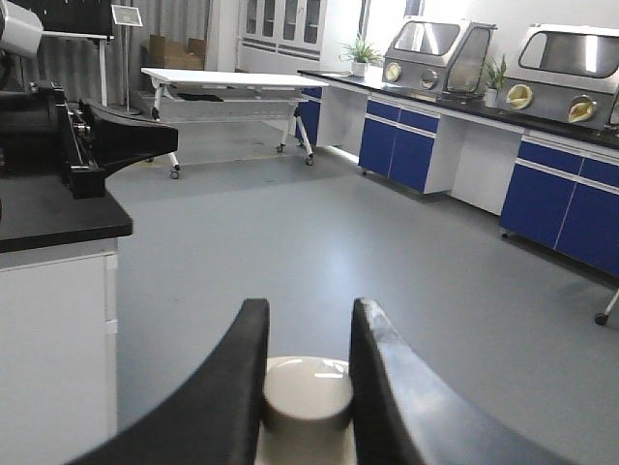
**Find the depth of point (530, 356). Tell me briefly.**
In camera coordinates, point (530, 356) has a depth of 1.99 meters.

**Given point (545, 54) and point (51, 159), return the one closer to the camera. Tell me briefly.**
Between point (545, 54) and point (51, 159), the one closer to the camera is point (51, 159).

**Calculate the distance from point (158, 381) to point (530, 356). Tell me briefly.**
Going straight from point (158, 381) to point (530, 356) covers 1.46 meters.

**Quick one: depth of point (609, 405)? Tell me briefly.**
The depth of point (609, 405) is 1.75 meters.

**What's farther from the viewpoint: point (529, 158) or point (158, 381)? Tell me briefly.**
For point (529, 158) versus point (158, 381), the deeper object is point (529, 158).

